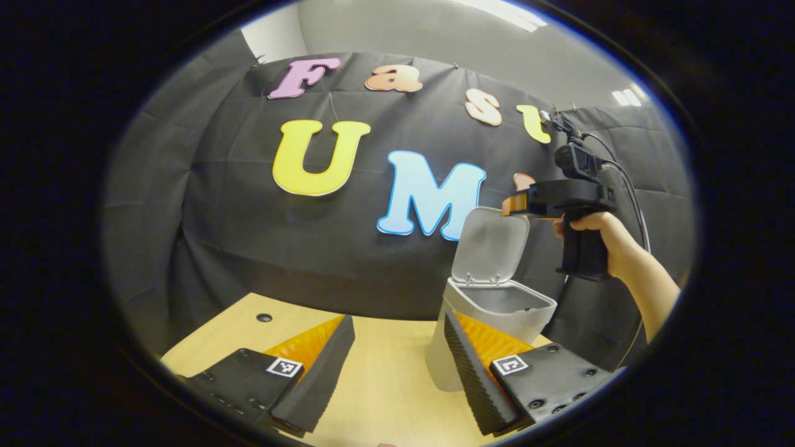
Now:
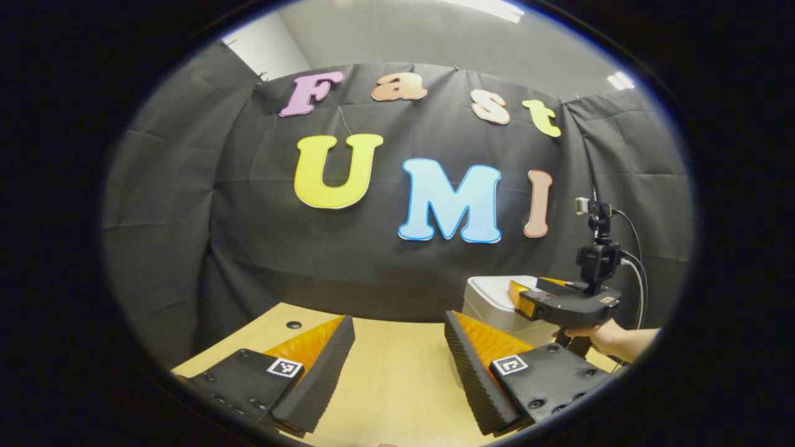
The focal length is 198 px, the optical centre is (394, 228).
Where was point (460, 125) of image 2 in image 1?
[451, 122]
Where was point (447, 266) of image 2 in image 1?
[425, 263]
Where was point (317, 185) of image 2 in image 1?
[296, 170]
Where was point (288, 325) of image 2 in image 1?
[258, 318]
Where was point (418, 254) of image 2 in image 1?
[396, 249]
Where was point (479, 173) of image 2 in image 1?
[465, 171]
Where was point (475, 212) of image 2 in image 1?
[457, 210]
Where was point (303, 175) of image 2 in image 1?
[283, 159]
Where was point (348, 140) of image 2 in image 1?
[334, 126]
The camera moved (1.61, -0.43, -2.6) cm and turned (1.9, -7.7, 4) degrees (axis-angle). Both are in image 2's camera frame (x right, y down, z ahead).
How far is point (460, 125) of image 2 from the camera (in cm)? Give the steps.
Match in image 1: (451, 122)
Lens distortion: too large to triangulate
Depth by eye: about 70.0 cm
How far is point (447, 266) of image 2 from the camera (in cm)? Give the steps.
Match in image 1: (425, 263)
Lens distortion: small
Corrected for the turn = (425, 263) rotated by (-1.9, 7.7, -4) degrees = (456, 268)
Parallax in x = 456 - 447 = 9 px, too small to triangulate
Depth by eye: about 71.2 cm
